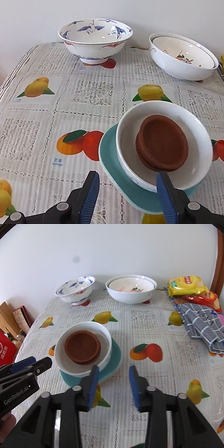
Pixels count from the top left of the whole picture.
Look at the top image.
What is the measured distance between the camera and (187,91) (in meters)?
0.342

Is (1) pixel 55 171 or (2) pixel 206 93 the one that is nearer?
(1) pixel 55 171

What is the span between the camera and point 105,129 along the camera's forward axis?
272 mm

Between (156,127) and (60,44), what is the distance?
420mm

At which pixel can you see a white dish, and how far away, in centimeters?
[197,135], 19.5 centimeters

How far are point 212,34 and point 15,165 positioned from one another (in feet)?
2.111

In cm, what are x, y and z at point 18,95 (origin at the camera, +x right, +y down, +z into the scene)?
(-20.5, -4.3, 31.4)

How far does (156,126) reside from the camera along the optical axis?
0.197 metres

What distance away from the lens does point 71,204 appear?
75mm

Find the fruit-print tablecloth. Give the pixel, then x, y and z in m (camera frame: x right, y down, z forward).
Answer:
(38, 135), at (-0.125, 0.037, 0.253)

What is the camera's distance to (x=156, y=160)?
0.169 meters

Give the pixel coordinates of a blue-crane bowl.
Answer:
[95, 40]

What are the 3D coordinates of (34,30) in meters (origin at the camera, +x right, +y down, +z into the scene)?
(-0.259, -0.276, 0.447)

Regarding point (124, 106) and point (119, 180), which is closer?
point (119, 180)

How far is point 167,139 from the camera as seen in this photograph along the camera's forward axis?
19.4 cm

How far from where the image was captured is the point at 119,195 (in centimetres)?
20.1

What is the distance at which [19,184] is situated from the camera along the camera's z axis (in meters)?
0.196

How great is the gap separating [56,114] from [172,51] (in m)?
0.378

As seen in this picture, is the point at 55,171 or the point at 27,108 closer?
the point at 55,171

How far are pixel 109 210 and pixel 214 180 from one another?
180mm
